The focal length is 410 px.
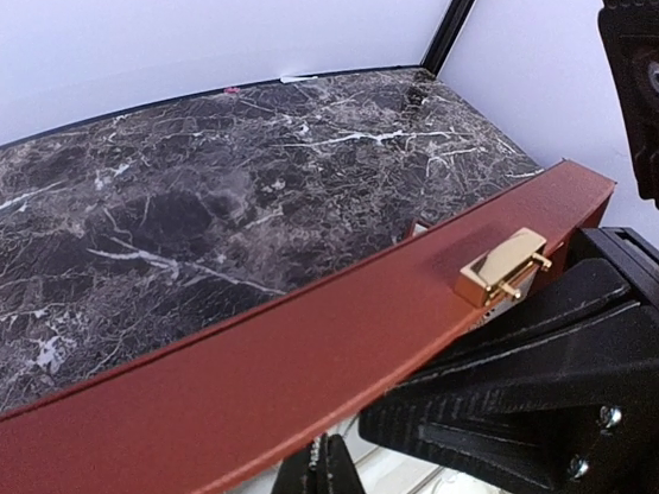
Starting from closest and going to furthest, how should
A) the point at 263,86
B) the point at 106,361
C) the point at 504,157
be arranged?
the point at 106,361
the point at 263,86
the point at 504,157

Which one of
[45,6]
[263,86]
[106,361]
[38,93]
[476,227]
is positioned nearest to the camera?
[476,227]

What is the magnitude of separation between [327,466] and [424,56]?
0.82 metres

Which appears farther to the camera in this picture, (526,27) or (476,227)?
(526,27)

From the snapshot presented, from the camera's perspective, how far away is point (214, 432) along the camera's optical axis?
2.41 inches

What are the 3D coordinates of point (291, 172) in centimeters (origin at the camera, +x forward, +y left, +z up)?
(42.0, 3.9, 7.7)

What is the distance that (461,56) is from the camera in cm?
72.6

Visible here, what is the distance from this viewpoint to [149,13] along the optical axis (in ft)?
1.17

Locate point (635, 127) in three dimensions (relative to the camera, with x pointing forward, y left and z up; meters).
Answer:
(0.077, -0.075, 0.028)

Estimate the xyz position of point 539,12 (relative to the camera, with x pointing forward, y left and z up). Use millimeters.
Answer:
(569, -376, 406)

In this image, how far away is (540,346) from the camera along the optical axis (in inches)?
3.40

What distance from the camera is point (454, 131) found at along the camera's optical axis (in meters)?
0.59

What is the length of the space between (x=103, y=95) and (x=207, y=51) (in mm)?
138

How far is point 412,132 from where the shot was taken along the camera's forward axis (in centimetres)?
54.5

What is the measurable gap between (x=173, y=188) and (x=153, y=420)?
331mm

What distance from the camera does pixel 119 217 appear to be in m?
0.32

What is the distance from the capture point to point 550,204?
0.450 feet

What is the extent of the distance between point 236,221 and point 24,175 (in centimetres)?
22.1

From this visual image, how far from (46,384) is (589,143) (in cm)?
79.5

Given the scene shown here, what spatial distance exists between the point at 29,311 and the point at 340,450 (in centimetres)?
28.1

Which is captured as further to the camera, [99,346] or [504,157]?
[504,157]

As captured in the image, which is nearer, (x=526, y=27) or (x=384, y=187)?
(x=384, y=187)

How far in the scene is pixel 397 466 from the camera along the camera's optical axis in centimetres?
25.9
